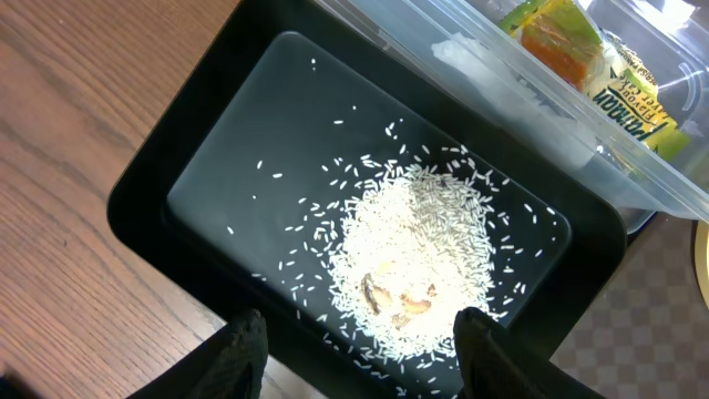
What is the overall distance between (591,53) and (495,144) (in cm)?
8.2

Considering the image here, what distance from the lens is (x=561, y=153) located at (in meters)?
0.23

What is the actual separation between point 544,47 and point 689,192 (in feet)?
0.42

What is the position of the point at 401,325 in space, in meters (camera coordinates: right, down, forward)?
(0.030, 0.085, 0.245)

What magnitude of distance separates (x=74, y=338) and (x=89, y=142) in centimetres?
14.6

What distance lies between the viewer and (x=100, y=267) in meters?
0.26

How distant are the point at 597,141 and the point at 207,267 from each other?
261mm

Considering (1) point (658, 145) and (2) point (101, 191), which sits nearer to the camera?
(1) point (658, 145)

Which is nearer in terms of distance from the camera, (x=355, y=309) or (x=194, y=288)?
(x=194, y=288)

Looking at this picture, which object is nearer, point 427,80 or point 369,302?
point 427,80

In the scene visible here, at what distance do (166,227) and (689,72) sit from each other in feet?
1.23

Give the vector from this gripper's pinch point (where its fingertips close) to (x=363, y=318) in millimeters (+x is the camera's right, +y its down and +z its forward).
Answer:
(6, 48, 152)

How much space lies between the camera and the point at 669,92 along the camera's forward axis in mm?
238

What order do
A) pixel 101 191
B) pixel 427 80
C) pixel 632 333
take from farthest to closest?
pixel 101 191 > pixel 632 333 > pixel 427 80

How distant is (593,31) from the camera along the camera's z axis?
216 millimetres

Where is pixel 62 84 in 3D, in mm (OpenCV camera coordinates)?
(-222, -87, 268)

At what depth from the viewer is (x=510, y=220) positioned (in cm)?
24.3

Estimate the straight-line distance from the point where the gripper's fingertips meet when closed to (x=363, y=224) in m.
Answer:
0.15

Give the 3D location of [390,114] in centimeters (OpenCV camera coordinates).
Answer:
(2.3, -5.9, 24.8)

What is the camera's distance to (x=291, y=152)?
252 millimetres

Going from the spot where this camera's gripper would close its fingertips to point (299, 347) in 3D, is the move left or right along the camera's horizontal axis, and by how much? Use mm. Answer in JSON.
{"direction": "left", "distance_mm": 37}

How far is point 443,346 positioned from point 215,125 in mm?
222

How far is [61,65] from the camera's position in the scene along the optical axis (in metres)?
0.27

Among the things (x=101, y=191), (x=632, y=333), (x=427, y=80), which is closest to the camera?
(x=427, y=80)

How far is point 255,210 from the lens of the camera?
254 millimetres

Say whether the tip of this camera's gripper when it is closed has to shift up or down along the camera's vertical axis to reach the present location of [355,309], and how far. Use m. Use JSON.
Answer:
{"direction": "down", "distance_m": 0.042}

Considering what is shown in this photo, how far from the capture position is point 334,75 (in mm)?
251
